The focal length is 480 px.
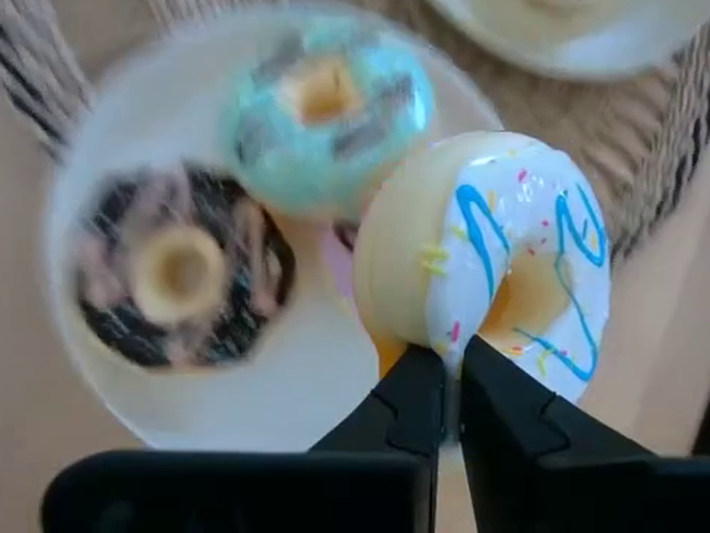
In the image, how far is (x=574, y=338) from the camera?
117 mm

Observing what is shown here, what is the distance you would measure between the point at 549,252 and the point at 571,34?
18.3 cm

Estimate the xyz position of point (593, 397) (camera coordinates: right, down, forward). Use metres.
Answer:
(0.135, 0.074, 0.260)

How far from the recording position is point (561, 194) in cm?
11.2

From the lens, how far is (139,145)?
0.645ft

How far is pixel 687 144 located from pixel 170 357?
0.297 meters

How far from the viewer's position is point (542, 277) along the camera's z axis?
0.115 m

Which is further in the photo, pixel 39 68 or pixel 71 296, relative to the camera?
pixel 39 68

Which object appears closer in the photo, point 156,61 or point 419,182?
point 419,182

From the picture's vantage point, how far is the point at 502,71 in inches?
9.44

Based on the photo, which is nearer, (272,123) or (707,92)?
(272,123)

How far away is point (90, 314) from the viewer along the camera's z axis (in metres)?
0.176

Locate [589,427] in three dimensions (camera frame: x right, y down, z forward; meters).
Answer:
(0.031, 0.021, 0.061)

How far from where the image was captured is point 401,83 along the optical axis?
0.571 feet

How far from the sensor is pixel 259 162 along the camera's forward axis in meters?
0.165

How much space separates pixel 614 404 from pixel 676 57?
20.3cm

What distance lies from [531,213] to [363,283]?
0.136ft
